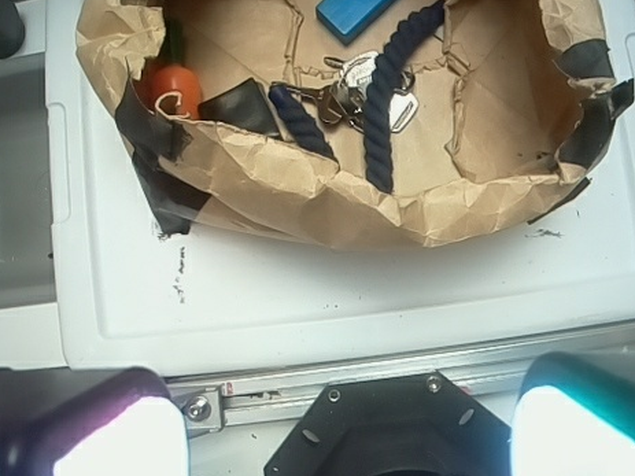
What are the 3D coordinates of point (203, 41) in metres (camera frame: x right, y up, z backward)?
(-0.078, 0.133, -0.305)

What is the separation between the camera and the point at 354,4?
293 millimetres

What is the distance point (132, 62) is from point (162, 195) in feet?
0.318

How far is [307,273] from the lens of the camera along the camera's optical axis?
29.2 centimetres

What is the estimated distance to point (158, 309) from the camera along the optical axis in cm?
29.6

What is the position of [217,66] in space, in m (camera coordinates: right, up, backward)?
(-0.068, 0.115, -0.303)

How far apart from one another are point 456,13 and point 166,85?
19.6 centimetres

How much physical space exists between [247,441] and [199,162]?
18.3cm

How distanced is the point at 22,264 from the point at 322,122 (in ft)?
0.741

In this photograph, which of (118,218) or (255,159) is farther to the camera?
(118,218)

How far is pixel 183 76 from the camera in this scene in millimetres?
288

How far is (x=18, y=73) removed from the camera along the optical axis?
317 millimetres

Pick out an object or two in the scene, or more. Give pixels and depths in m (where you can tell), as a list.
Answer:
- paper-lined basket [466,209]: 0.194 m
- rope [391,85]

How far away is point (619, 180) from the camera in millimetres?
286

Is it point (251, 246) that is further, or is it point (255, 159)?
point (251, 246)

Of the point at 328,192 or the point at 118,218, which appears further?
the point at 118,218

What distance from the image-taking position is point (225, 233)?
297 millimetres

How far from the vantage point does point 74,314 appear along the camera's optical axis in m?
0.299
